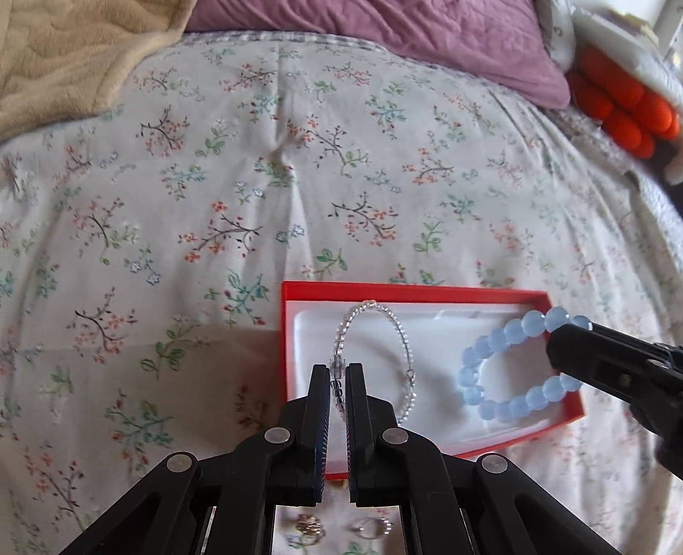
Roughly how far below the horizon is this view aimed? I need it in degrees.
Roughly 57 deg.
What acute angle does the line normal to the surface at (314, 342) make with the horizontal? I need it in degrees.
Roughly 82 deg.
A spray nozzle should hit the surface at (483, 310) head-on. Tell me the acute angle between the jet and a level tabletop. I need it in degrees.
Roughly 62 deg.
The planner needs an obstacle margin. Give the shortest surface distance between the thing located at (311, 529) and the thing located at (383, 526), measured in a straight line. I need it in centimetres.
Roughly 1.8 centimetres.
